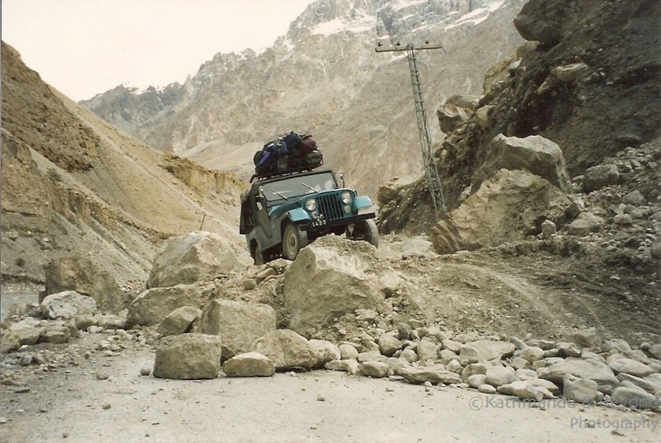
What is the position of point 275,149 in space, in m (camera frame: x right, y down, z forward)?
(-0.92, -1.19, 9.53)

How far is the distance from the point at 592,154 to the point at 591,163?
0.31 meters

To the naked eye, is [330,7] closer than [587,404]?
No

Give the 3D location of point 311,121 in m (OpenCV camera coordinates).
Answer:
(-1.47, -7.85, 45.22)

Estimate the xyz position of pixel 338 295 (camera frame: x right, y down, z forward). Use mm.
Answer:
(74, 718, 5570)

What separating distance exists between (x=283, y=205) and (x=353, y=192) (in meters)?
1.04

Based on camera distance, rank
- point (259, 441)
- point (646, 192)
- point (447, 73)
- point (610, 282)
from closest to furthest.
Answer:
point (259, 441) < point (610, 282) < point (646, 192) < point (447, 73)

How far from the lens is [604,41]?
1232cm

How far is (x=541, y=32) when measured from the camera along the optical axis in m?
14.3

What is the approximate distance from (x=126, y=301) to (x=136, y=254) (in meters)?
12.6

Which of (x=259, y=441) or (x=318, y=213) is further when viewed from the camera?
(x=318, y=213)

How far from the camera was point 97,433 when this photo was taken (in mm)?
3139

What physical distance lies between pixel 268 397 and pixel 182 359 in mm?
839

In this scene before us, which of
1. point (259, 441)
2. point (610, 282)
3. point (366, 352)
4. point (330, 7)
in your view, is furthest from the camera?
point (330, 7)

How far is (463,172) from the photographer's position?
15.7 m

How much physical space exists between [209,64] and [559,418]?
847 centimetres

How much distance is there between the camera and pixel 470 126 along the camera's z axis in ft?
54.1

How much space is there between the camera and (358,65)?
29.3 metres

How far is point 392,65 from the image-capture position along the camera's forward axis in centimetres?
4041

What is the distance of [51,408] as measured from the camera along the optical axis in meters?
3.48

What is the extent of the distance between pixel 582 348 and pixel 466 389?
1.34m

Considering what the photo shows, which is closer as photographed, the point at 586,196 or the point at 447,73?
the point at 586,196

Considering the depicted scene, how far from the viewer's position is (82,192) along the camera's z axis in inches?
989
